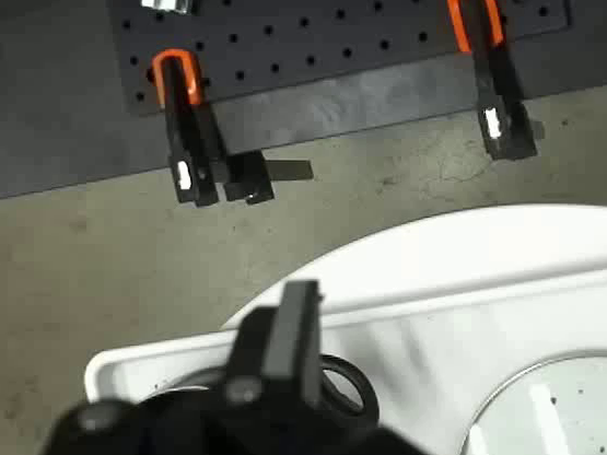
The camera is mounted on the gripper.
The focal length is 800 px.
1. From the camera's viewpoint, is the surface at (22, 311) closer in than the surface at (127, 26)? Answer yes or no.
no
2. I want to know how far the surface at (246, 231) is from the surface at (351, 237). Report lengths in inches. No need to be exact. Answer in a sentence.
The segment joining the surface at (246, 231) and the surface at (351, 237) has a length of 8 inches.
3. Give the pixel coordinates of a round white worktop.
(492, 244)
